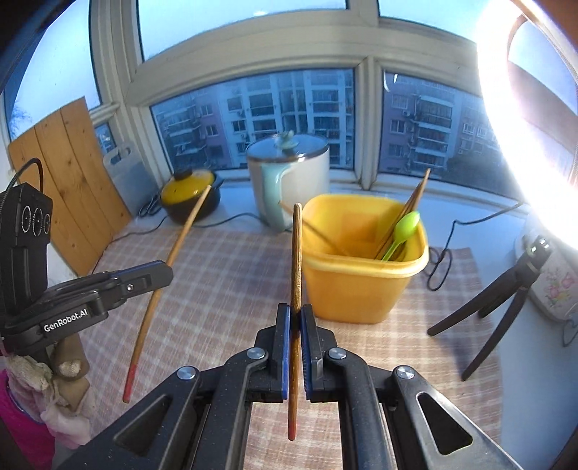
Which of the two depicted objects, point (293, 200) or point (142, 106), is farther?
point (142, 106)

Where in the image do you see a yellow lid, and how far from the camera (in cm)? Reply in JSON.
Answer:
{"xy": [183, 186], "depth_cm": 45.9}

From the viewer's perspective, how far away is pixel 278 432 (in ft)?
0.656

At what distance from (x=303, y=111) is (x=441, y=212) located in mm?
432

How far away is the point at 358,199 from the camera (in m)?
0.265

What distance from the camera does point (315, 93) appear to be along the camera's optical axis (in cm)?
44.2

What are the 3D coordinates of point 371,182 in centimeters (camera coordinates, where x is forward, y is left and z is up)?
(53.7, -20.9, 18.0)

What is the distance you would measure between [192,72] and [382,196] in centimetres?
58.7

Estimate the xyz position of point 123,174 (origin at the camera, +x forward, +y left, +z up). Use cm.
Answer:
(51.3, 52.2, 23.9)

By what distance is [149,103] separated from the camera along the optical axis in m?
0.469

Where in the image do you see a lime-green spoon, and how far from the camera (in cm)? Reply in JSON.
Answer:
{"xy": [406, 225], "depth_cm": 23.1}

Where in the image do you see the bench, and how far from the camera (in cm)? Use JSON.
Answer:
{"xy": [224, 289], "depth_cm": 36.0}

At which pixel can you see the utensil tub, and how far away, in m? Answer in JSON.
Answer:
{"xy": [362, 269], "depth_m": 0.193}

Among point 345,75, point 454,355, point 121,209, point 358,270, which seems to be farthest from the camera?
point 121,209

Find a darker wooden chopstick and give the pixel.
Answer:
(296, 253)

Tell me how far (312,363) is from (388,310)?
8.84 inches

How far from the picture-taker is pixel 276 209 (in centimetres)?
37.6

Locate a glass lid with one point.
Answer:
[308, 148]

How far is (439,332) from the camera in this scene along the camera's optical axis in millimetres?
246

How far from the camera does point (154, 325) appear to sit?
0.315 meters

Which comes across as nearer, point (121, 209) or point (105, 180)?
point (105, 180)

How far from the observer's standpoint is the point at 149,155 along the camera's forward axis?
1.933 feet

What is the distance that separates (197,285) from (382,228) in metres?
0.318
